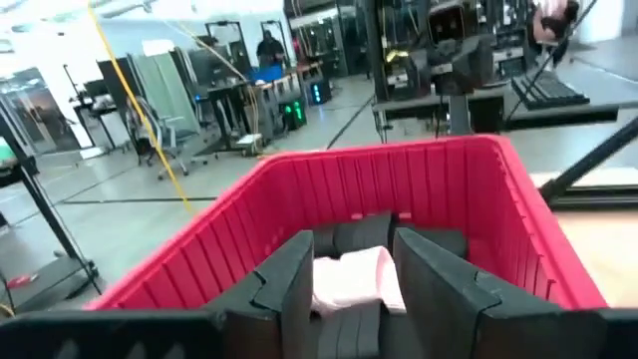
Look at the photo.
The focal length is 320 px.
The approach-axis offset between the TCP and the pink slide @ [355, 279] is 12 in.
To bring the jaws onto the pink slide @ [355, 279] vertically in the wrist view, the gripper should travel 9 in down.
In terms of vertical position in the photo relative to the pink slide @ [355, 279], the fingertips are further up.
